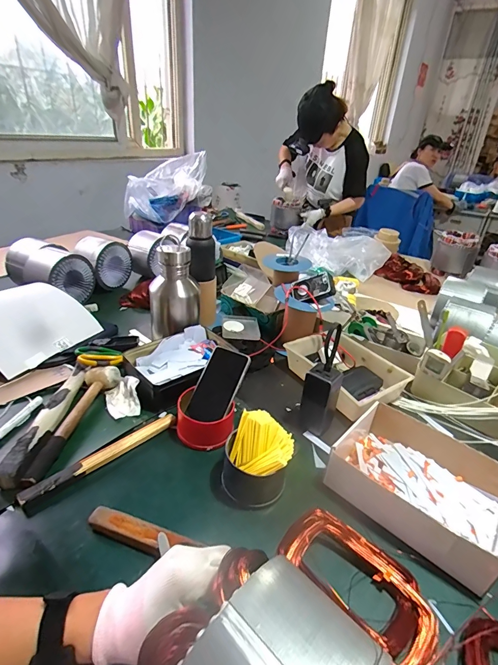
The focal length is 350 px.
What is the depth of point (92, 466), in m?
0.568
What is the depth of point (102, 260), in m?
1.109
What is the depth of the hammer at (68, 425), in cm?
62.4
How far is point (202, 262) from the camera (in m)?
0.889
